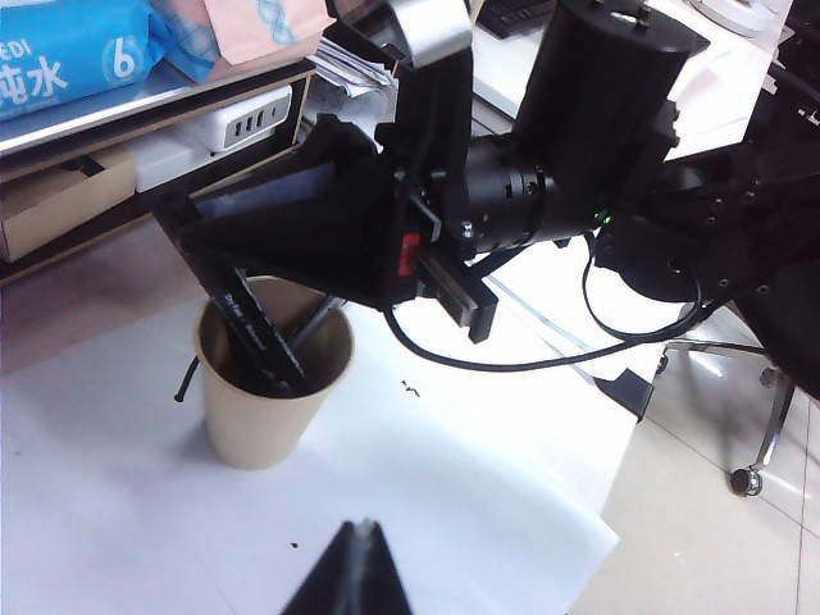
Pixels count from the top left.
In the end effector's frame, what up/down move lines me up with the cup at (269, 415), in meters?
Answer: The up/down move of the end effector in its own frame that lines it up with the cup at (269, 415) is 0.098 meters down.
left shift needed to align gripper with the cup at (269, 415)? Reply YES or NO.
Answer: YES
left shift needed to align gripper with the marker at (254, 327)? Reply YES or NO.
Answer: YES
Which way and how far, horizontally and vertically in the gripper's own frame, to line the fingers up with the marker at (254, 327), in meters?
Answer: Shift 0.066 meters to the left and 0.053 meters down.
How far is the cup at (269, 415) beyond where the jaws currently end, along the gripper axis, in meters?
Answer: 0.151 meters ahead.
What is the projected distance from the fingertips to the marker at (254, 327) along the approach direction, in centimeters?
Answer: Estimated 15.6 centimeters.
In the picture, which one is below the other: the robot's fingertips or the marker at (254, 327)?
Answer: The robot's fingertips appear below the marker at (254, 327) in the picture.
